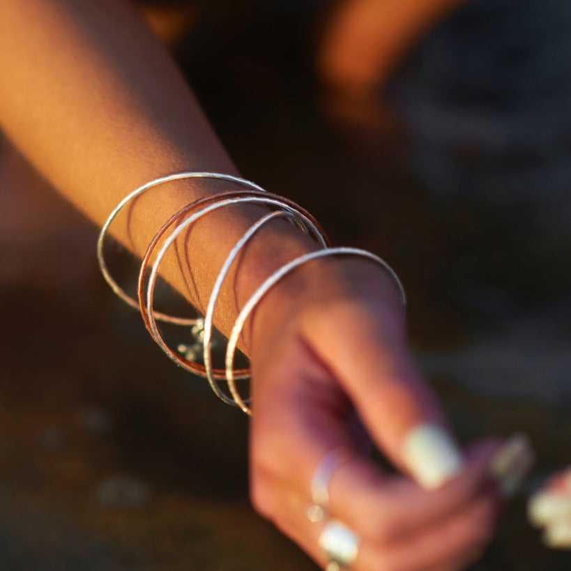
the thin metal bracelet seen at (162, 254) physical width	6 centimetres.
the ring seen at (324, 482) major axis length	2 centimetres.
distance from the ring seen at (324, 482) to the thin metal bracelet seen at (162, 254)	11 centimetres.
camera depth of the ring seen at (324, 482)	27 centimetres.
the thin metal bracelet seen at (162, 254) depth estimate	35 centimetres.
